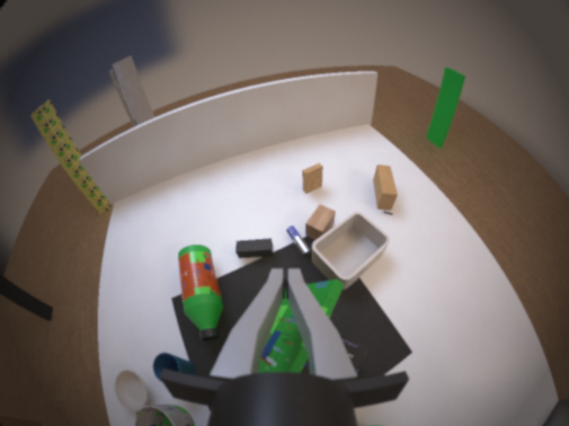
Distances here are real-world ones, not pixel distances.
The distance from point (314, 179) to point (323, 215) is 4.3 inches.
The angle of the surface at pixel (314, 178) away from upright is 0 degrees.
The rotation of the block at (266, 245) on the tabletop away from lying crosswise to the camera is 2 degrees.
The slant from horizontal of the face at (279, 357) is 58 degrees.
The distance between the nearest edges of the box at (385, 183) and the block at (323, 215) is 4.2 inches.
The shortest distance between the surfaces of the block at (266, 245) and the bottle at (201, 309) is 1.8 inches.
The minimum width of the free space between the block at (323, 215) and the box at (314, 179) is 2.7 inches.
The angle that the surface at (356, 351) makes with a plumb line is 90 degrees.
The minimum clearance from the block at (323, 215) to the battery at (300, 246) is 0.4 inches.
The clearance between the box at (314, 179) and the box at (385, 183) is 4.9 inches.
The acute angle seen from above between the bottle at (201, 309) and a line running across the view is 70 degrees.
